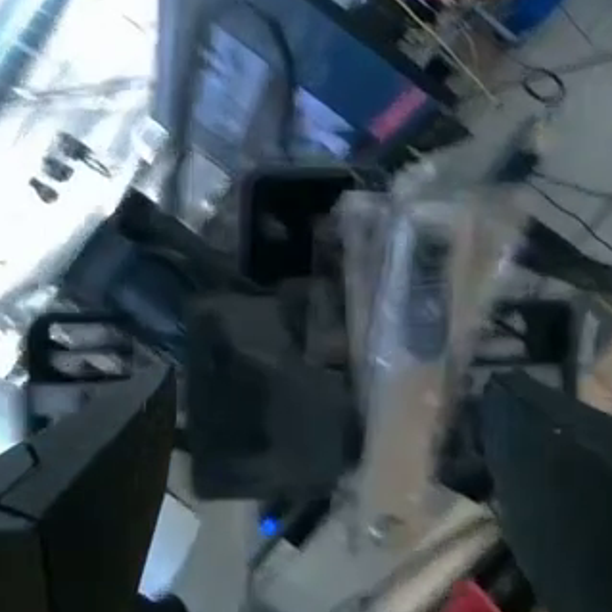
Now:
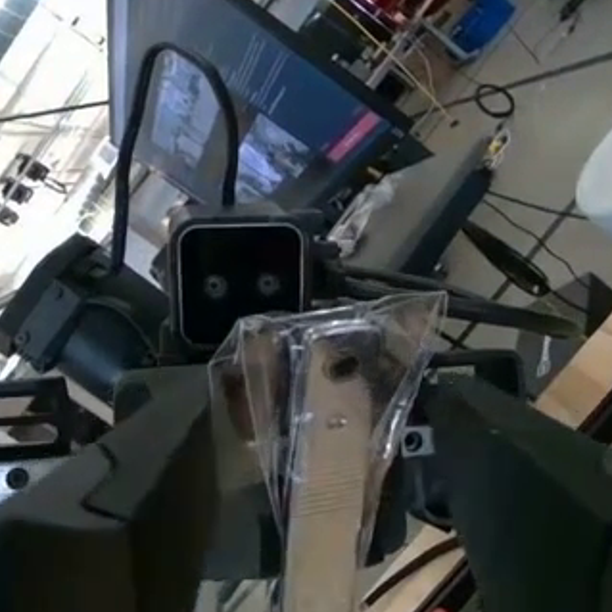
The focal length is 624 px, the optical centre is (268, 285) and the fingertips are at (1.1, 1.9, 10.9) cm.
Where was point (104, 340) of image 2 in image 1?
[153, 291]
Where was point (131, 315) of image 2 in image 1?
[184, 265]
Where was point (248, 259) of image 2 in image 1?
[304, 213]
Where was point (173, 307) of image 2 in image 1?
[234, 252]
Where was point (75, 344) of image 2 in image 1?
[127, 292]
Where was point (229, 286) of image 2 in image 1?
[287, 232]
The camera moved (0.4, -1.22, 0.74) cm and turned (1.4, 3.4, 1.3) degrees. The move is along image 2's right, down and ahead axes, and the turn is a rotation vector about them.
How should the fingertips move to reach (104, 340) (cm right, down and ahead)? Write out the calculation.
In image 1: (153, 291)
Lens distortion: small
Without the rotation = (153, 291) rotated by (-1.4, -3.4, -1.3) degrees = (115, 310)
Parallax in y = 310 − 340 = -30 px
Pixels from centre = 310 − 285 = 25 px
Depth = (focal length × move down − pixels from centre × move ahead) / parallax = (624 × (-1.22) − 25 × 0.74) / (-30) = (-761.28 − 18.5) / (-30) = -779.78 / (-30) = 26.0 cm
Right of the camera = (x − centre x) × depth / focal length = (104 − 268) × 26.0 / 624 = -6.8 cm
Down from the camera = (y − centre y) × depth / focal length = (340 − 285) × 26.0 / 624 = 2.3 cm
Offset = (right, down, depth) − fingertips = (-6.8, 2.3, 26.0) − (1.1, 1.9, 10.9) = (-7.9, 0.4, 15.1) cm
Between the fingers? no
